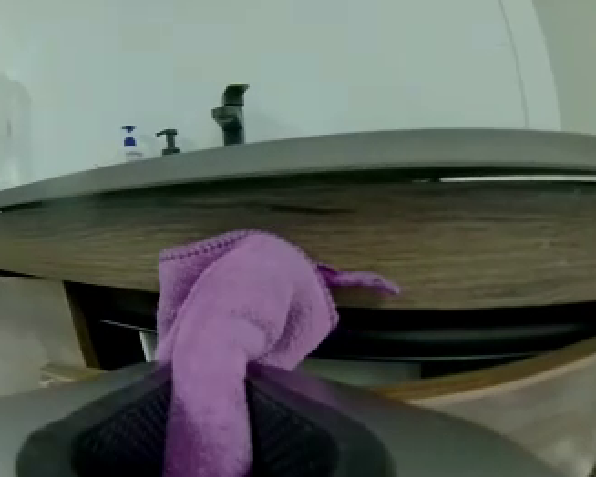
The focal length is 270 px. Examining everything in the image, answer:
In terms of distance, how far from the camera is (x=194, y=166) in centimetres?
10.2

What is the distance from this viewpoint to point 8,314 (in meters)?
0.158

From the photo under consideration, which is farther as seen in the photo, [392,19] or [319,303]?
[392,19]

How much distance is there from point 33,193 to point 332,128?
54.0 cm

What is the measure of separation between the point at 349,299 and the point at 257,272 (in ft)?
0.161

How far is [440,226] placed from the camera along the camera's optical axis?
0.111 meters

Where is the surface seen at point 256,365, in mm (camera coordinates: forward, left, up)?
(99, 14, -48)

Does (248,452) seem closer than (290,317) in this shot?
Yes

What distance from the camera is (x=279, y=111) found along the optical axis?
56.4 centimetres

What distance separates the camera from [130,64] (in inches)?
22.24

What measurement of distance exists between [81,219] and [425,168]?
6.81 inches

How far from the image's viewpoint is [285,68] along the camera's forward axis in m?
0.546

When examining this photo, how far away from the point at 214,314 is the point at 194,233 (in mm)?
44

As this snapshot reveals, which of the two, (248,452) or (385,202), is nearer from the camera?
(248,452)

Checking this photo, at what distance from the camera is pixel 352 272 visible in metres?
0.117

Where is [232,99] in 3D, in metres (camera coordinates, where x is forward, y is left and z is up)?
(0.480, 0.112, 0.266)

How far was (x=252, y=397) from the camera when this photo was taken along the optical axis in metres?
0.089
